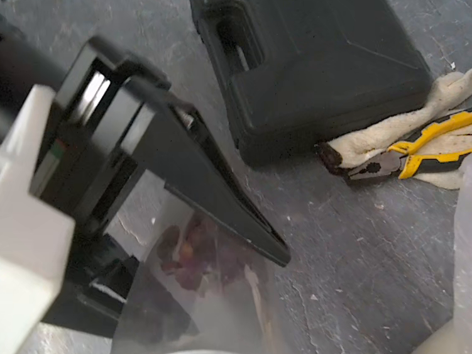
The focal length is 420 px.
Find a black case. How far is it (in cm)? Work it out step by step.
Pixel: (320, 67)
Endpoints: (214, 69), (391, 8)
Size in the image = √((391 - 214)² + (69 - 8)²) = 187 px
Real size ≈ 18.8 cm
Distance from the camera = focal length × real size / size in the image = 420 × 18.8 / 187 = 42.2 cm
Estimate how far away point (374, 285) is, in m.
0.392
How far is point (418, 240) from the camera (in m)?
0.406
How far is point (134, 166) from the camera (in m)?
0.168
